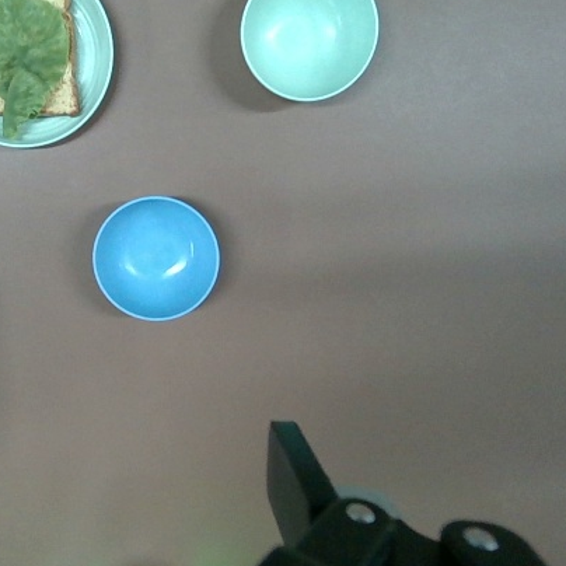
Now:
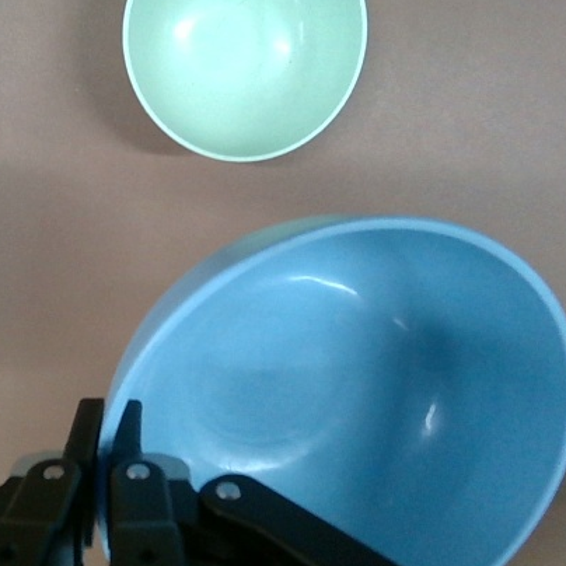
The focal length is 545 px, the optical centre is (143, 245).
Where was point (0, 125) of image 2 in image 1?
[173, 115]
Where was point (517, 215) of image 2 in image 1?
[508, 100]
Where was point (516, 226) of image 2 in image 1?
[509, 108]
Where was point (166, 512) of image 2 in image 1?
on the gripper
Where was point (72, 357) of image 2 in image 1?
[237, 249]
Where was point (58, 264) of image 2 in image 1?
[219, 191]
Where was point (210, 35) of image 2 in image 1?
[286, 36]
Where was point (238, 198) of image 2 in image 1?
[321, 128]
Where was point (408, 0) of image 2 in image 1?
out of view
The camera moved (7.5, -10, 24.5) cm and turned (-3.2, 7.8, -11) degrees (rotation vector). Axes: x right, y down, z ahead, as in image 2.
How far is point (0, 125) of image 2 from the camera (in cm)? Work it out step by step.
Same point in image 1: (173, 115)
Lens distortion: small
With the camera's turn undone = (173, 115) rotated by (3.2, -7.8, 11) degrees = (127, 84)
Shift in x = 127 - 0 = 127 px
Pixels from centre = 127 - 143 = -16 px
Depth = (focal length × move right - pixels from centre × move ahead) / shift = (545 × 7.5 - (-16) × 24.5) / 127 = (4087.5 - (-392)) / 127 = 4479.5 / 127 = 35.3 cm
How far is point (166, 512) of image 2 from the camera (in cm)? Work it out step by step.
Same point in image 1: it moves with the camera, so can't triangulate
Depth by eye ≈ 10.1 cm
